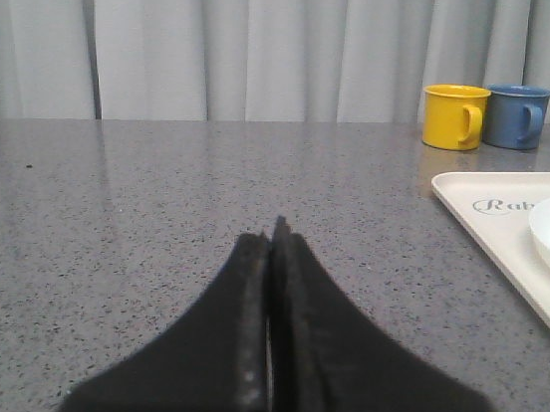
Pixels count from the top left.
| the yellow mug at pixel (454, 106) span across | 7.0 centimeters |
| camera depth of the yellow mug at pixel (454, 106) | 57.2 centimeters |
